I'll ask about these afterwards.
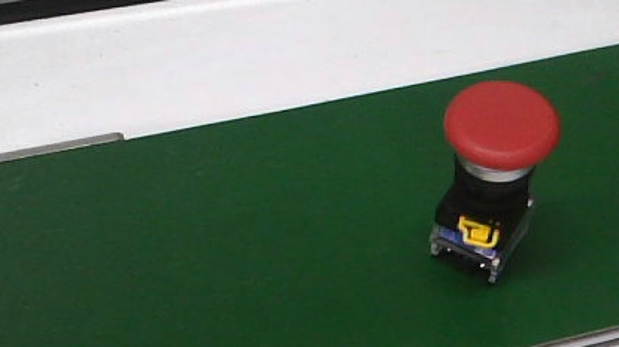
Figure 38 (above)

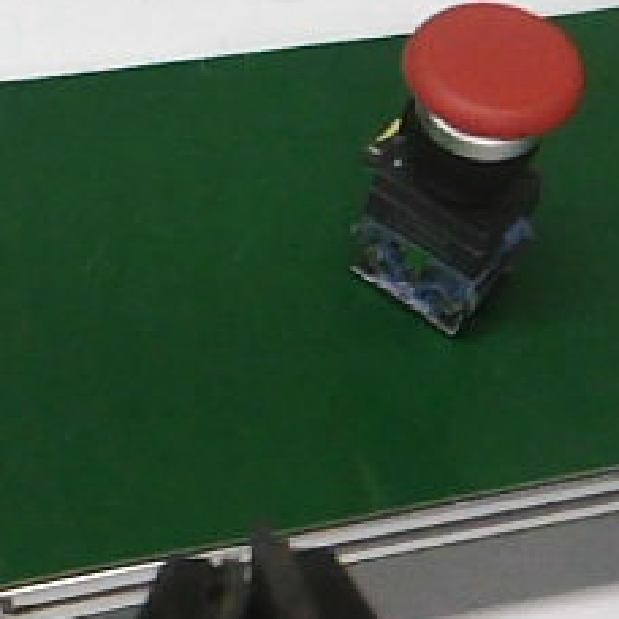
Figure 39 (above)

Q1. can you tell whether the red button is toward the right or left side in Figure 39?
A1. right

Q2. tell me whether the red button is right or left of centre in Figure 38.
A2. right

